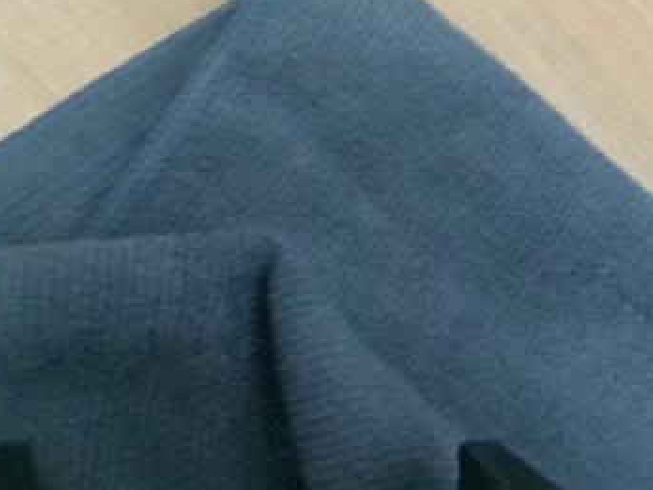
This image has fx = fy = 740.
Relative to the camera, is the towel at 465,216 nearer than point 254,471?
(a) Yes (b) No
-> b
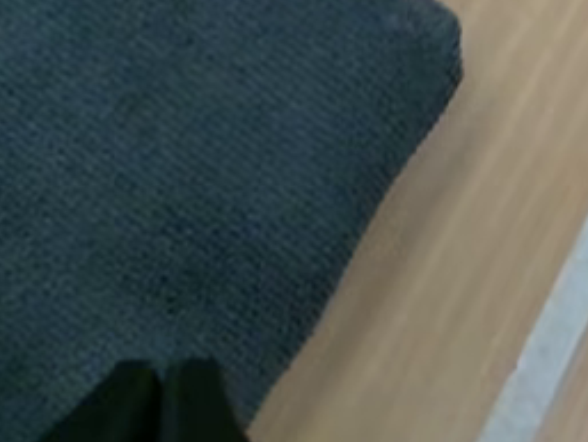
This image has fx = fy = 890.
Relative to the camera, is point 92,8 nearer than point 570,214?
(a) No (b) Yes
-> b
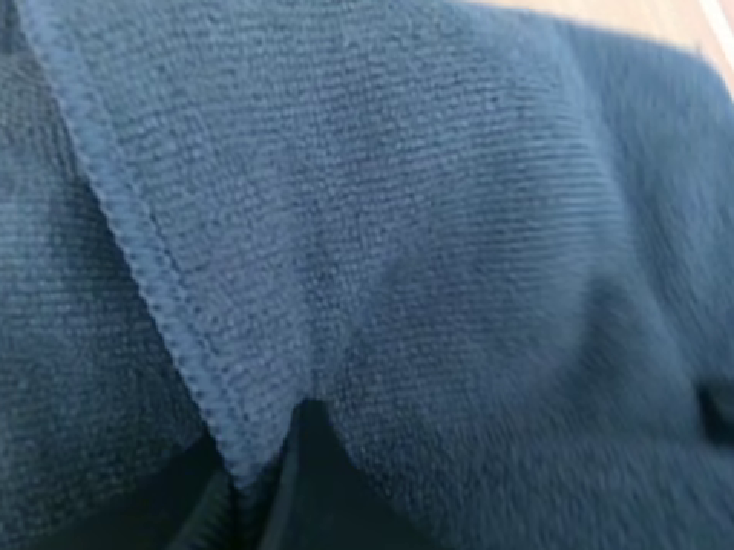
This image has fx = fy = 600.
Relative to the camera, is point 97,180 nearer than point 486,270?
(a) Yes (b) No
-> a
